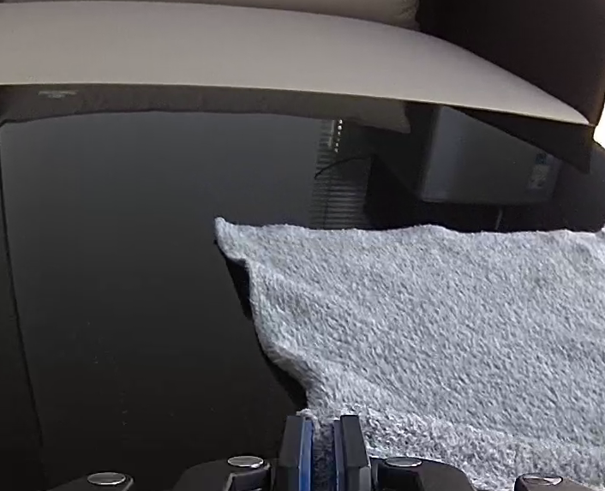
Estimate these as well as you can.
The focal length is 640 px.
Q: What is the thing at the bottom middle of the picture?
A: It's a gripper with two dark fingers that have blue on them.
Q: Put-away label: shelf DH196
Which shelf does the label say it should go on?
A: The label says shelf DH196.
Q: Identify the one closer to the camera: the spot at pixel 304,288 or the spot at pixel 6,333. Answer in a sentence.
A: Comparing the spot at pixel 304,288 and the spot at pixel 6,333, the smaller distance from the camera belongs to the spot at pixel 6,333.
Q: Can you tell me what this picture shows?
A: A gripper is at the edge of a fluffy grey cloth lying on a shiny black surface, with a pale curved object along the top.
